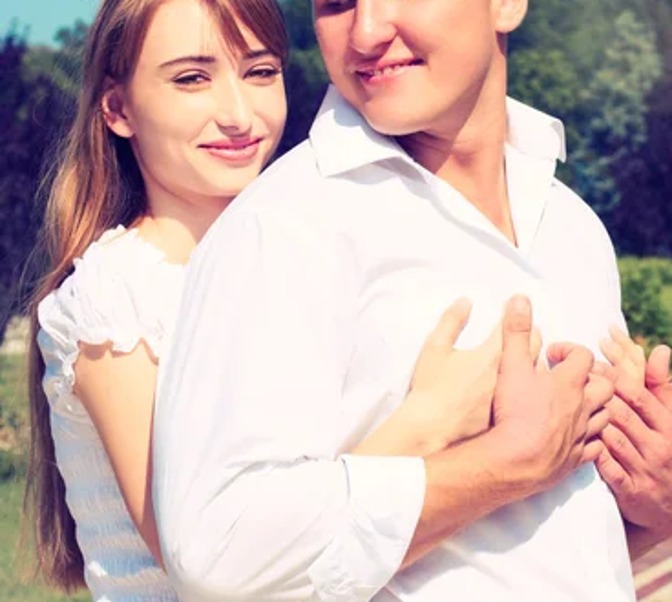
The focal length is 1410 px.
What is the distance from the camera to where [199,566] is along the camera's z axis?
1.66m

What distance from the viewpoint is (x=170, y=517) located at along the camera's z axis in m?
1.69

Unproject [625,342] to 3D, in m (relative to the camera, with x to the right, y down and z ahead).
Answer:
(0.43, 0.06, 2.11)

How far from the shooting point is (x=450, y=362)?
184cm

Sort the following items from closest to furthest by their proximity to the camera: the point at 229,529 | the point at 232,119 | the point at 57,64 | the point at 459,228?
the point at 229,529, the point at 459,228, the point at 232,119, the point at 57,64

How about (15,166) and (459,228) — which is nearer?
(459,228)

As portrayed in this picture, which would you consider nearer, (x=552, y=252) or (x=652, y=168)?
(x=552, y=252)

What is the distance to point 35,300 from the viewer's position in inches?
96.5

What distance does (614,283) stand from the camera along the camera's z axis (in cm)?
227

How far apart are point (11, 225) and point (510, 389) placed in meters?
15.2

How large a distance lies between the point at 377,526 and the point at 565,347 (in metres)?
0.43

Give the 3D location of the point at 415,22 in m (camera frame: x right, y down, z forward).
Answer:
(0.11, -0.38, 1.92)

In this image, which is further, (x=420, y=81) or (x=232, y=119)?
(x=232, y=119)

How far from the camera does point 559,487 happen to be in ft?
6.35

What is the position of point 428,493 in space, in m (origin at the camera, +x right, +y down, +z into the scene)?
(0.11, 0.23, 1.72)

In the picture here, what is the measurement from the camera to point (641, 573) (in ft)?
29.3

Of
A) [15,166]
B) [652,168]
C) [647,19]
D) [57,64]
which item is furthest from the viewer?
[647,19]

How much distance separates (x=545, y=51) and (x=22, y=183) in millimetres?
32740

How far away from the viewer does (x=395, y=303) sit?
1.87 meters

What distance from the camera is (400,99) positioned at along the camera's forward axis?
1.95 meters

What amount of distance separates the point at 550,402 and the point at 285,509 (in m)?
0.42

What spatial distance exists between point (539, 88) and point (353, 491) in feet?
142

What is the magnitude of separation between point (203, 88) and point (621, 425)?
0.93 meters
